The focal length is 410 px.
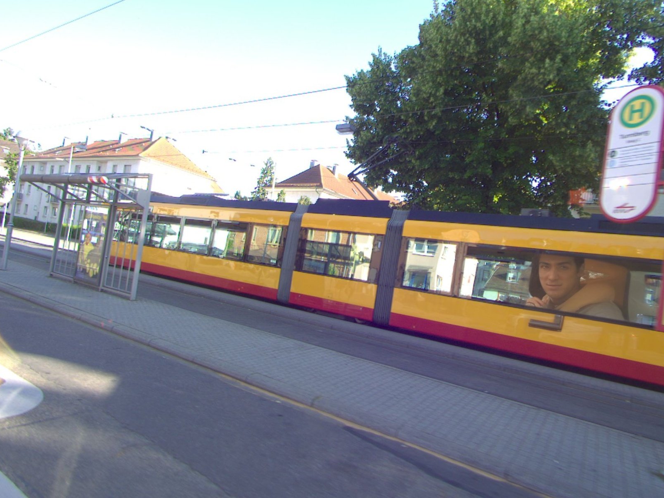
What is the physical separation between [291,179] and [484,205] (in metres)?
44.2

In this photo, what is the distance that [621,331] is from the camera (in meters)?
7.75

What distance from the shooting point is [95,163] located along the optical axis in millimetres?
54676

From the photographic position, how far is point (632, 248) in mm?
7882

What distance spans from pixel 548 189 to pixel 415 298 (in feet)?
23.1

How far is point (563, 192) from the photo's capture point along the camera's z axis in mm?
13529

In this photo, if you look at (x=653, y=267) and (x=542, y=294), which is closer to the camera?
(x=542, y=294)

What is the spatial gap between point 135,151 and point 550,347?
2122 inches

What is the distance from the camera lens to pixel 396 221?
1108 centimetres

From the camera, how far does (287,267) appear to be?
1277cm

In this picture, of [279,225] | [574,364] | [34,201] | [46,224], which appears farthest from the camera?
[34,201]

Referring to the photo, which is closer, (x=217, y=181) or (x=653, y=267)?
(x=653, y=267)

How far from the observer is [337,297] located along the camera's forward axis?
11.6 meters

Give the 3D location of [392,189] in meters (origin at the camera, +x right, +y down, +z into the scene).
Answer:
(2.24, -2.11, 15.12)

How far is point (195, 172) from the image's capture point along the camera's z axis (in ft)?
180

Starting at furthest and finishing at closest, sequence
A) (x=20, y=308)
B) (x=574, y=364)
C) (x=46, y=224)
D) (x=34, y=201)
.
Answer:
1. (x=34, y=201)
2. (x=46, y=224)
3. (x=574, y=364)
4. (x=20, y=308)

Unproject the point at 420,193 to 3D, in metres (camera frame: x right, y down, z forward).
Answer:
(3.47, -2.10, 15.97)

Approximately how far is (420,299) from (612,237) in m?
4.31

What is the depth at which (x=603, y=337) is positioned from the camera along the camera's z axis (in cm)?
790

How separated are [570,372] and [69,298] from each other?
10412mm

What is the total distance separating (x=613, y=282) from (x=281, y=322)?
7240 mm

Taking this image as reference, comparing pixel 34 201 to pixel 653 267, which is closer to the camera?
pixel 653 267

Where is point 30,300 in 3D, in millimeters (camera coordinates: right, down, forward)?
(-5942, 978, 8378)
